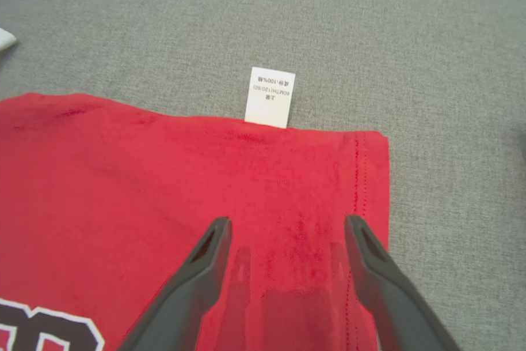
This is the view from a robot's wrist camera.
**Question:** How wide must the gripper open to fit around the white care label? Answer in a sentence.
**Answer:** To grasp the white care label, the gripper must open about 25 millimeters.

